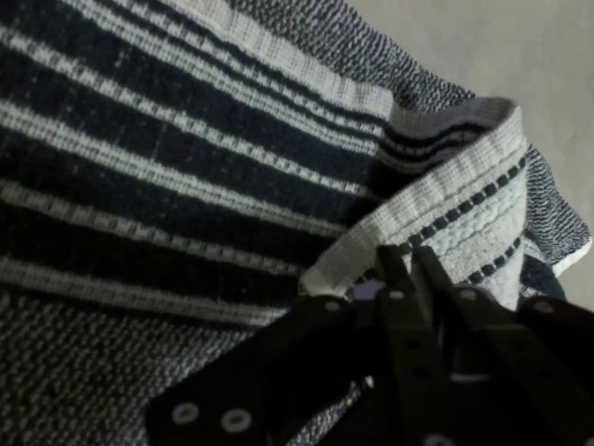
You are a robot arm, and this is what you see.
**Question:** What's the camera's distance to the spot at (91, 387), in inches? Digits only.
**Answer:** 5.7

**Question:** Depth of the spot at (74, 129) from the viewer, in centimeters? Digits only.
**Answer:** 13.9

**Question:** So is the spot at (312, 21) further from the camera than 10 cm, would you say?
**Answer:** yes

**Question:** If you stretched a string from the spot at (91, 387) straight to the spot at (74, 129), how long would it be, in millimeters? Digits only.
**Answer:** 78

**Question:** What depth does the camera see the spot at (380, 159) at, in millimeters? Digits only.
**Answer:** 206

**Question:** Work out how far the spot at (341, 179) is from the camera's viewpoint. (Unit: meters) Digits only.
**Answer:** 0.194

